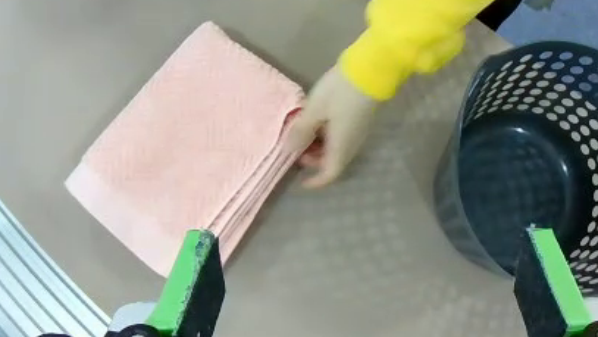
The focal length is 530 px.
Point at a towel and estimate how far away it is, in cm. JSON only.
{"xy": [190, 158], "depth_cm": 57.4}
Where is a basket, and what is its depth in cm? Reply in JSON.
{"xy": [569, 146], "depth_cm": 62.7}
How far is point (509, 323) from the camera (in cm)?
59.5
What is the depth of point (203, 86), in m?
0.596
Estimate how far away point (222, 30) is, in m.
0.684
